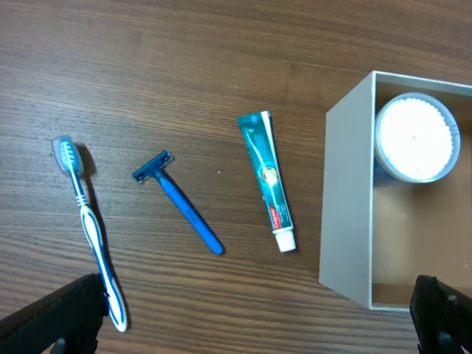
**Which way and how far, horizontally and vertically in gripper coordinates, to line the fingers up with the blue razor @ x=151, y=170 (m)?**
Aligning the claw with the blue razor @ x=151, y=170 in the gripper's own frame takes 0.10 metres left and 0.06 metres down.

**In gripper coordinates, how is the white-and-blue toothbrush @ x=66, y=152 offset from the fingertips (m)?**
In the end effector's own frame, reaching the white-and-blue toothbrush @ x=66, y=152 takes a move of 0.17 metres left, 0.03 metres down and 0.19 metres forward.

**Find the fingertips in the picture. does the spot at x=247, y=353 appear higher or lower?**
In the picture, the spot at x=247, y=353 appears lower than the fingertips.

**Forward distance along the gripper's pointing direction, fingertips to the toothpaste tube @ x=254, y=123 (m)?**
About 0.25 metres.

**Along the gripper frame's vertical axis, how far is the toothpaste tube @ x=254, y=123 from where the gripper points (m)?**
The up/down move of the end effector in its own frame that lines it up with the toothpaste tube @ x=254, y=123 is 0.02 metres down.

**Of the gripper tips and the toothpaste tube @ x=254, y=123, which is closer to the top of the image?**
The toothpaste tube @ x=254, y=123 is closer to the top edge than the gripper tips.

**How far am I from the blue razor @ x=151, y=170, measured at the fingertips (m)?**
That's about 0.24 metres.

